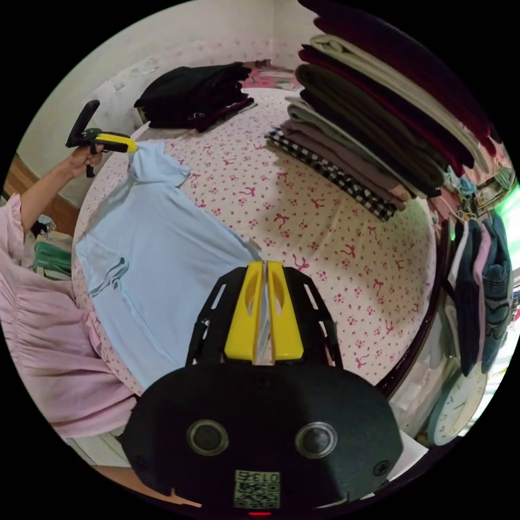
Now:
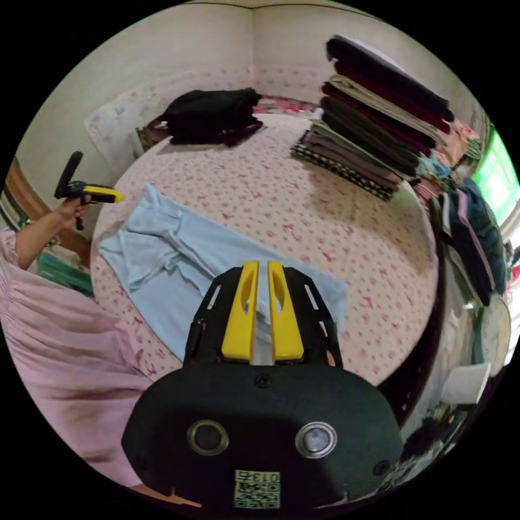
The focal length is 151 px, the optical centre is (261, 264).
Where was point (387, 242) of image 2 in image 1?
[356, 286]
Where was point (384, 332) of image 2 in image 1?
hidden
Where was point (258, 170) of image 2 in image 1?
[215, 167]
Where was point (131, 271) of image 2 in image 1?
[95, 277]
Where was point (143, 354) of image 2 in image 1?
[104, 347]
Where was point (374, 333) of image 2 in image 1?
hidden
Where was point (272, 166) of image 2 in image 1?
[234, 160]
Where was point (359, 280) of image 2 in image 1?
hidden
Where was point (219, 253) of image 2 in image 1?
[149, 276]
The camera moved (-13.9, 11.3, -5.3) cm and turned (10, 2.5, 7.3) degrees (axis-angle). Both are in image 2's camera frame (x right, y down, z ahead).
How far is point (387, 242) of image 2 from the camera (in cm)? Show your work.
Match in image 1: (356, 286)
Lens distortion: too large to triangulate
Depth by eye ≈ 29.6 cm
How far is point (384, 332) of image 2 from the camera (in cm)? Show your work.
Match in image 1: hidden, so can't triangulate
Depth by eye ≈ 21.6 cm
